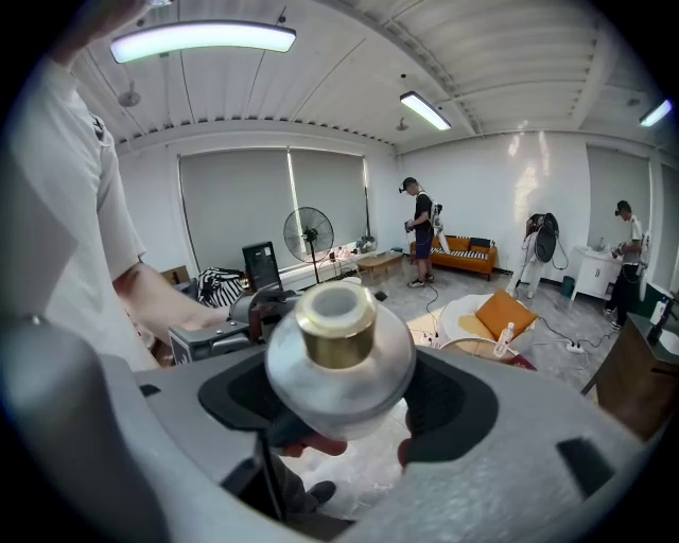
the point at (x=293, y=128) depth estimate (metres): 2.146
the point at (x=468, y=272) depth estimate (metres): 2.818
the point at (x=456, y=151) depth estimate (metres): 2.511
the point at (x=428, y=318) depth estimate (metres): 1.799
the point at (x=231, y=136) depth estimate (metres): 1.793
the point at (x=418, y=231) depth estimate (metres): 2.451
